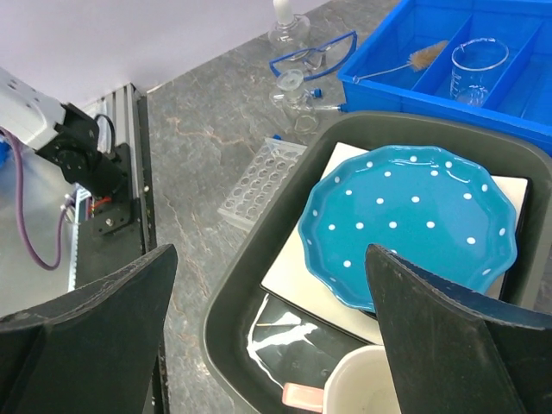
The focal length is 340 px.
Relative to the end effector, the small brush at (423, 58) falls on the right.
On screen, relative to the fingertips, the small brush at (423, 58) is higher.
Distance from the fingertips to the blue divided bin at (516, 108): 43.2 centimetres.
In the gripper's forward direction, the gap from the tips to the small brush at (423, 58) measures 37.6 centimetres.
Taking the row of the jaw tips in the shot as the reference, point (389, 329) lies below it.
